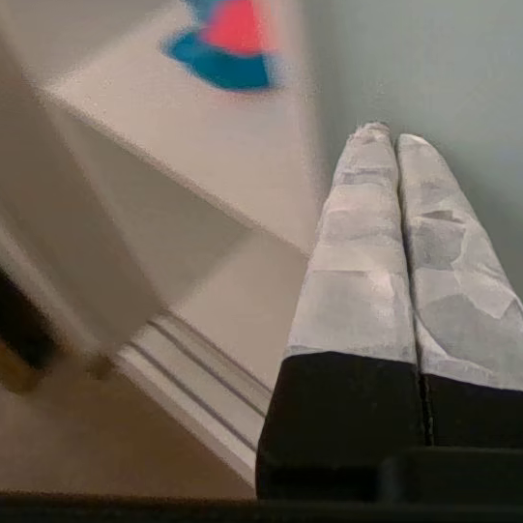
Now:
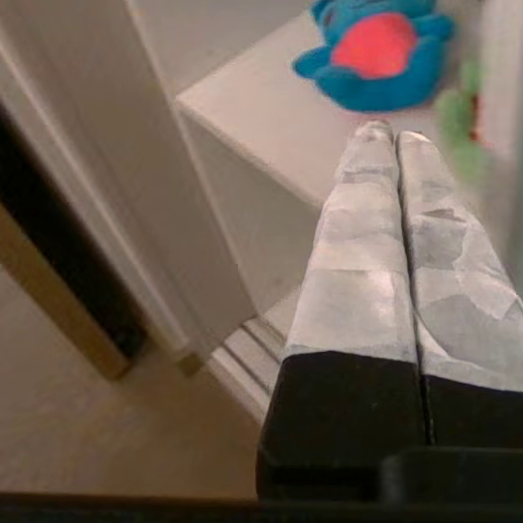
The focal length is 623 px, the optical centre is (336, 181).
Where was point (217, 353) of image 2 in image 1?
[126, 353]
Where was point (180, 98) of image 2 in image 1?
[51, 90]
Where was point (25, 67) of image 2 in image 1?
out of view
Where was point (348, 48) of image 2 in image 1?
[217, 28]
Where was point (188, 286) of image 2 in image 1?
[87, 287]
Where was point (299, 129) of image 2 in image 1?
[174, 113]
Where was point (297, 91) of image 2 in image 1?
[172, 75]
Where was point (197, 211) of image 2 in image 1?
[88, 208]
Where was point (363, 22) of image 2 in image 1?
[230, 1]
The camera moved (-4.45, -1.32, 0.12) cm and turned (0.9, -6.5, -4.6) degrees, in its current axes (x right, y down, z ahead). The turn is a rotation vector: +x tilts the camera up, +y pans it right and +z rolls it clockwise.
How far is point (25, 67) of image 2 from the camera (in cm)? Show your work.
Same point in image 1: out of view, so can't triangulate
Estimated depth ≈ 59.2 cm
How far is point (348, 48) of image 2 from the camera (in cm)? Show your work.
Same point in image 1: (217, 28)
Lens distortion: small
Without the rotation = (217, 28) rotated by (-0.9, 6.5, 4.6) degrees = (301, 34)
Parallax in x = 301 − 348 = -47 px
Pixels from centre = 301 − 336 = -35 px
Depth = (focal length × move right − pixels from centre × move ahead) / parallax = (623 × (-4.45) − (-35) × 0.12) / (-47) = (-2772.35 − (-4.2)) / (-47) = -2768.15 / (-47) = 58.9 cm
